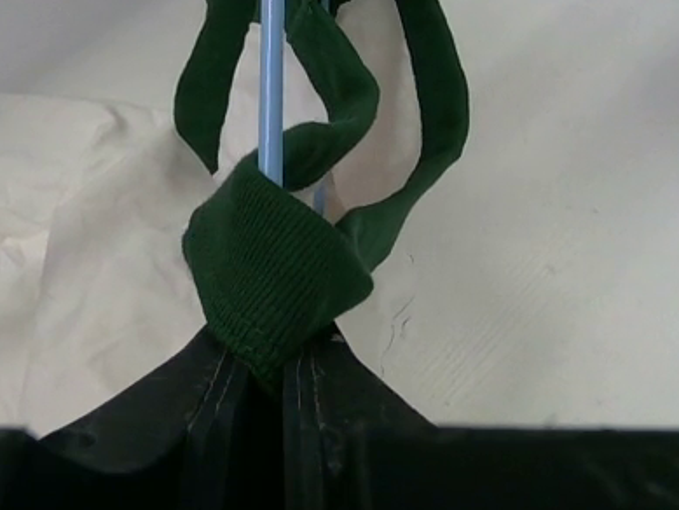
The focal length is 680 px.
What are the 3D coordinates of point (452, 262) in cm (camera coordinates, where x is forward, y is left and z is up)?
(45.2, -7.4, -0.5)

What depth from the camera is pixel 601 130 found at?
48.9cm

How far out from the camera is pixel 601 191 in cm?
47.0

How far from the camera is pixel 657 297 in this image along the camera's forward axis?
1.444 ft

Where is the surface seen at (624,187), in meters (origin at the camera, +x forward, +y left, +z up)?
(0.471, -0.192, 0.046)

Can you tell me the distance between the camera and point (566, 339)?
43.0 centimetres

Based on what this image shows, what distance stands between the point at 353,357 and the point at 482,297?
347 millimetres

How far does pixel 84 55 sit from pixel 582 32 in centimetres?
38.6

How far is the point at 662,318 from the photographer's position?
43.4 cm

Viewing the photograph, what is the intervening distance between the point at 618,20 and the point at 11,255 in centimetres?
47.7

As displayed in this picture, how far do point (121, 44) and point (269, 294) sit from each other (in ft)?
1.585

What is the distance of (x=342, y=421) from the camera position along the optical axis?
3.20 inches

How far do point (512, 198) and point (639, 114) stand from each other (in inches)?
4.60

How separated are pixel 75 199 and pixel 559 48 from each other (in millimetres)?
369

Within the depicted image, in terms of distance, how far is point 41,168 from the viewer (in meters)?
0.462

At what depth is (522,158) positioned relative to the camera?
0.481 meters

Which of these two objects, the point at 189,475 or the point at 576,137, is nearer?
the point at 189,475

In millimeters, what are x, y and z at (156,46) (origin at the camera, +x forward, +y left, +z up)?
(527, 145, 165)

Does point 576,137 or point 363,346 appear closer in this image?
point 363,346

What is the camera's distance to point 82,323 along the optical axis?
0.413 metres

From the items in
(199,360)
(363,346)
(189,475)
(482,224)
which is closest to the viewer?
(189,475)

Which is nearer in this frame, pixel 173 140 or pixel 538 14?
pixel 173 140

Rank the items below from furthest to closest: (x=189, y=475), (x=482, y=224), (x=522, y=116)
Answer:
1. (x=522, y=116)
2. (x=482, y=224)
3. (x=189, y=475)
